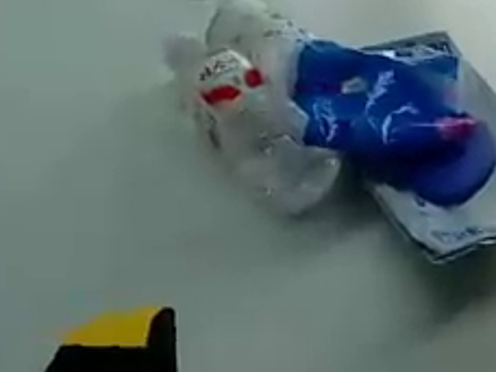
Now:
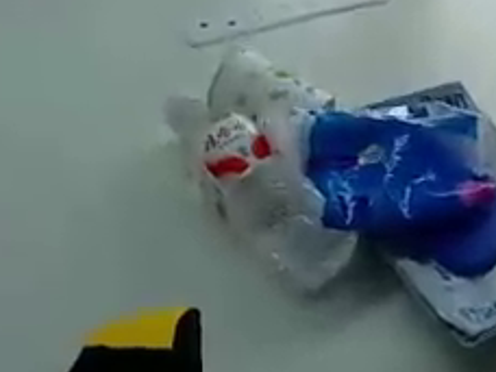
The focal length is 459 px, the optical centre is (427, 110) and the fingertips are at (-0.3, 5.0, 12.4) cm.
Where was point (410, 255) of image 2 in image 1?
[387, 182]
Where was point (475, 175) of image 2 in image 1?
[453, 112]
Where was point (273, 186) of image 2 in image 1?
[262, 111]
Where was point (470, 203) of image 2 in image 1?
[448, 136]
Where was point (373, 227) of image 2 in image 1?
[353, 149]
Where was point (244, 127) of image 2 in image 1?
[238, 61]
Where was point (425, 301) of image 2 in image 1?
[400, 224]
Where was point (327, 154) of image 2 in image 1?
[313, 81]
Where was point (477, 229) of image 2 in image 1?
[453, 161]
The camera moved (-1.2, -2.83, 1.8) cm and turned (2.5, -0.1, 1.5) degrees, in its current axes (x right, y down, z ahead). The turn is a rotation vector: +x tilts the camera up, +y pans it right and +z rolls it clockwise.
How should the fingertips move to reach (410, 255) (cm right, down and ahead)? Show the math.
Match in image 1: (387, 182)
Lens distortion: too large to triangulate
Depth by eye: about 26.2 cm
Right of the camera: about -1.1 cm
Down from the camera: about 8.6 cm
From the fingertips = (right, down, depth) - fingertips = (-1.1, 8.6, 26.2) - (-0.3, 5.0, 12.4) = (-0.8, 3.6, 13.8) cm
Between the fingers? no
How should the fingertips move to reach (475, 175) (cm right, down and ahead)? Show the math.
Match in image 1: (453, 112)
Lens distortion: small
Without the rotation = (453, 112) rotated by (-2.5, 0.1, -1.5) degrees = (454, 131)
Disparity in y = 131 - 175 = -44 px
Pixels from centre = 131 - 110 = 21 px
Depth = (focal length * move down - pixels from centre * move ahead) / disparity = (459 * (-2.83) - 21 * 1.8) / (-44) = (-1298.97 - 37.8) / (-44) = -1336.77 / (-44) = 30.4 cm
Right of the camera = (x - centre x) * depth / focal length = (475 - 427) * 30.4 / 459 = 3.2 cm
Down from the camera = (y - centre y) * depth / focal length = (175 - 110) * 30.4 / 459 = 4.3 cm
From the fingertips = (right, down, depth) - fingertips = (3.2, 4.3, 30.4) - (-0.3, 5.0, 12.4) = (3.5, -0.7, 18.0) cm
Between the fingers? no
